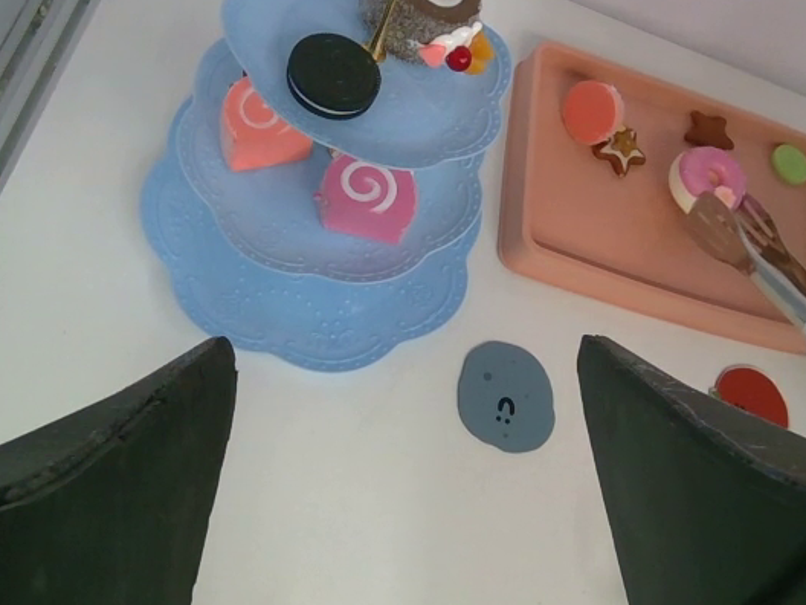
1. If I poke the brown star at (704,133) on its right side, will it slide toward the centre of the photo? Answer in JSON.
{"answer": "yes"}
2. After rotating the image 180 degrees, is the black cookie on the right or left of the brown star? Answer in JSON.
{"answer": "right"}
